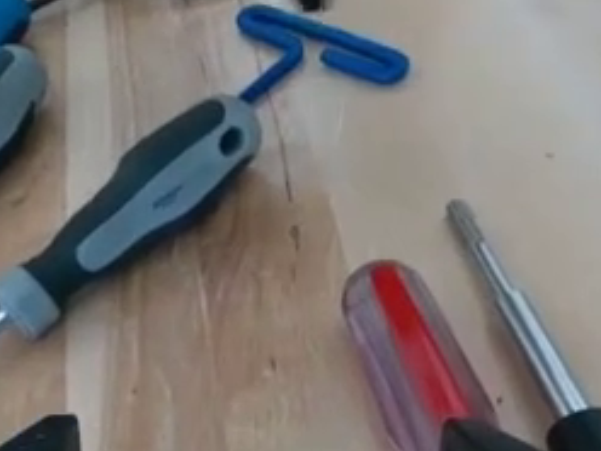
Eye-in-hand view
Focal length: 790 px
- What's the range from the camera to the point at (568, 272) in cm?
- The point at (568, 272) sits 22.8 cm from the camera.
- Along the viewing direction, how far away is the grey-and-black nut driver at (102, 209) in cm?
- From the viewpoint of this photo, the grey-and-black nut driver at (102, 209) is 23.0 cm away.
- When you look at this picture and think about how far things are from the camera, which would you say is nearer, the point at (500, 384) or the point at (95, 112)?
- Of the point at (500, 384) and the point at (95, 112), the camera is closer to the point at (500, 384).
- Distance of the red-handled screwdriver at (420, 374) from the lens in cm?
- The depth of the red-handled screwdriver at (420, 374) is 18.5 cm.
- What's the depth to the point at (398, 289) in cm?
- The depth of the point at (398, 289) is 20.2 cm.
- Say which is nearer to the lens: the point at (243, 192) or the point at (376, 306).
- When the point at (243, 192) and the point at (376, 306) are compared by distance to the camera, the closer is the point at (376, 306).
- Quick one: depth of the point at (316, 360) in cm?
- From the lens, the point at (316, 360) is about 21.5 cm away.
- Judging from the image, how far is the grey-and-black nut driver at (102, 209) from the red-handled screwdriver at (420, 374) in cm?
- The estimated distance from the red-handled screwdriver at (420, 374) to the grey-and-black nut driver at (102, 209) is 10.5 cm.
